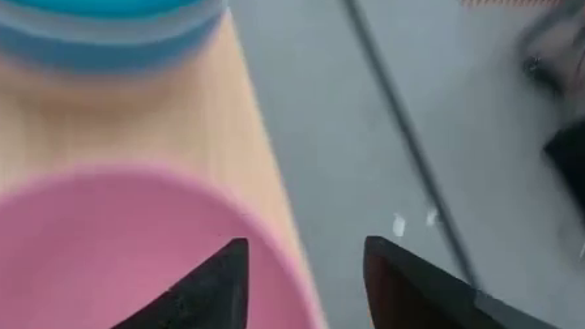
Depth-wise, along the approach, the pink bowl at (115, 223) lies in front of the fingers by 3.1 inches.
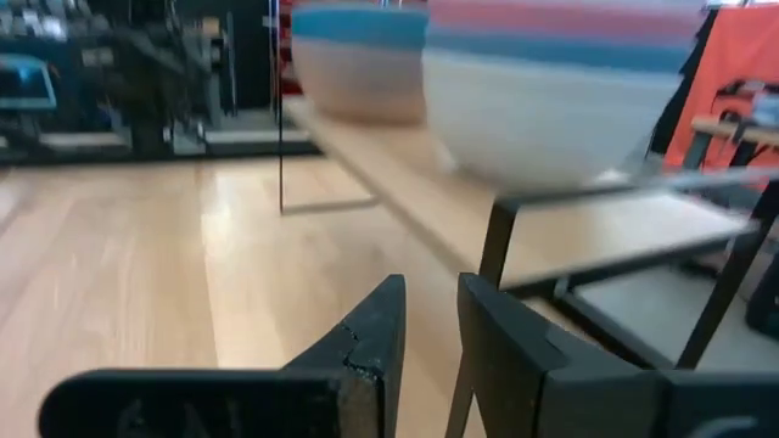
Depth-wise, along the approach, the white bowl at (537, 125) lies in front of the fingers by 4.4 inches.
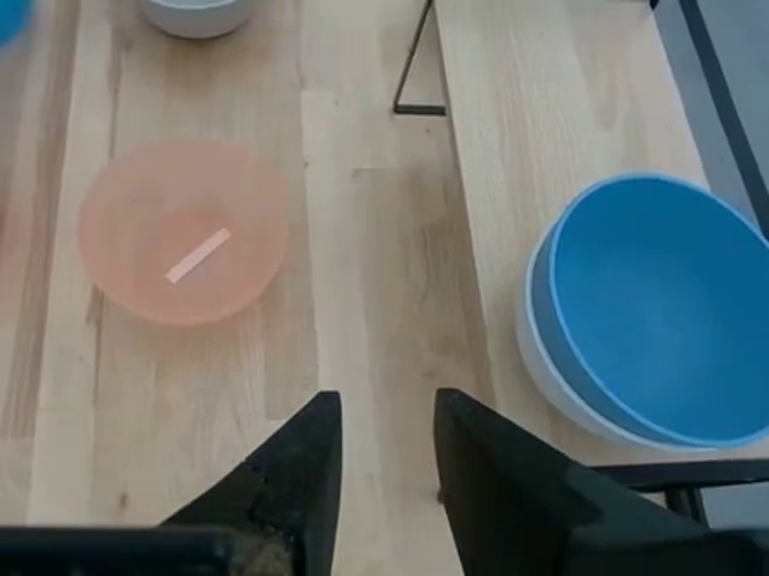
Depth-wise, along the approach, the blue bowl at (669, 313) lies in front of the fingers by 8.9 inches.
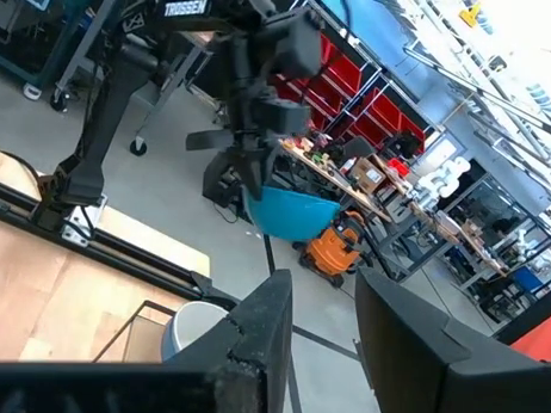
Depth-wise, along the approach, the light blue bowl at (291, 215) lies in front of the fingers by 16.1 inches.
